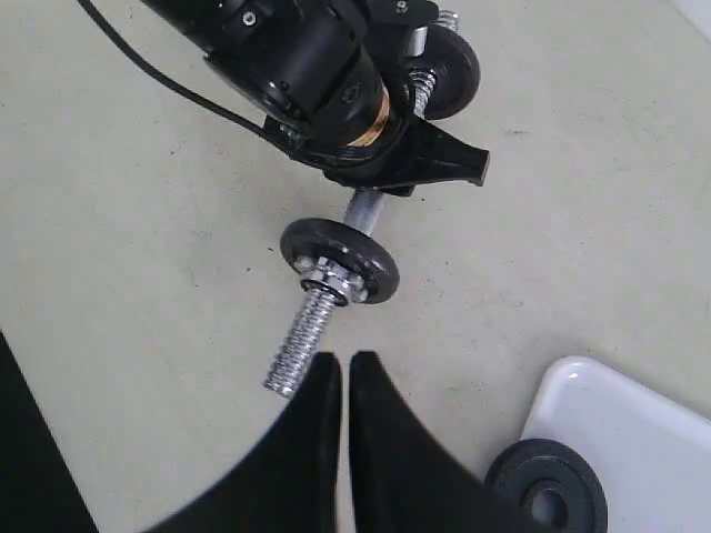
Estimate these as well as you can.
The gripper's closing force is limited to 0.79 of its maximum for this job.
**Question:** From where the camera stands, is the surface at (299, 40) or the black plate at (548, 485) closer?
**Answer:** The surface at (299, 40).

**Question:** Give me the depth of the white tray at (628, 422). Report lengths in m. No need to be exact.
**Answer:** Around 0.43 m.

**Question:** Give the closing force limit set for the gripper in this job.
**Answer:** The closing force limit is 0.79 of the gripper's maximum.

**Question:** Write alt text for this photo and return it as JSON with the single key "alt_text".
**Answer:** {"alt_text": "A black robot gripper at a metal dumbbell bar with black discs, with a white tray nearby on a pale surface"}

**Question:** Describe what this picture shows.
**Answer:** A black robot arm's gripper is at a threaded metal bar fitted with black discs, above a pale surface with part of a white tray and another black disc at the lower right.

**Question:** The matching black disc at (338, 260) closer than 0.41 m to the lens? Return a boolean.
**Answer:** True

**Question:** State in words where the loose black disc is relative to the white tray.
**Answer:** The loose black disc is at the left edge of the white tray, overlapping it in view.

